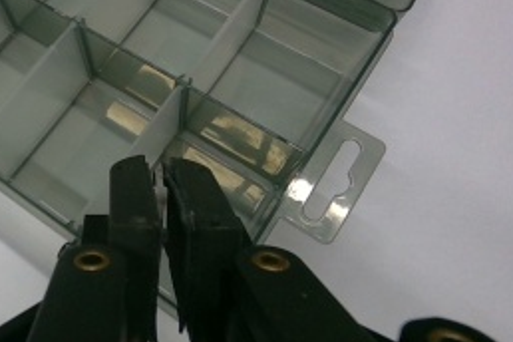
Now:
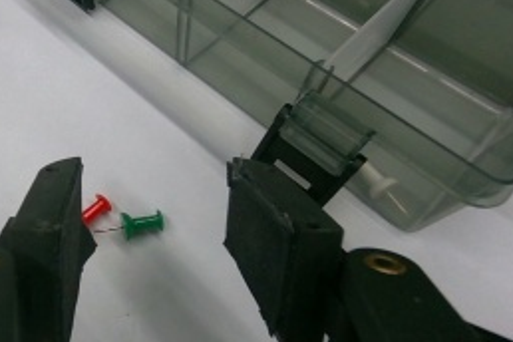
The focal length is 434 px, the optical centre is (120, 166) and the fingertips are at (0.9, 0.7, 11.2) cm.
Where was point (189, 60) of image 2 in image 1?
[12, 176]
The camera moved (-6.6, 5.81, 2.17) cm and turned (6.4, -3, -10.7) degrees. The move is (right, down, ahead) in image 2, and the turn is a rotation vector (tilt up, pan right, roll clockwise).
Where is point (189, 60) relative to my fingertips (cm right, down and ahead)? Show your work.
Same point in image 1: (12, 176)
Lens distortion: small
Corrected for the turn = (12, 176) rotated by (-6.4, 3, 10.7) degrees = (31, 206)
Parallax in x = 31 - 189 = -158 px
Pixels from centre = 31 - 120 = -89 px
Depth = (focal length * move right - pixels from centre * move ahead) / parallax = (434 * (-6.6) - (-89) * 2.17) / (-158) = (-2864.4 - (-193.13)) / (-158) = -2671.27 / (-158) = 16.9 cm
Right of the camera = (x - centre x) * depth / focal length = (189 - 120) * 16.9 / 434 = 2.7 cm
Down from the camera = (y - centre y) * depth / focal length = (60 - 166) * 16.9 / 434 = -4.1 cm
From the fingertips = (right, down, depth) - fingertips = (2.7, -4.1, 16.9) - (0.9, 0.7, 11.2) = (1.8, -4.8, 5.7) cm
Between the fingers? no
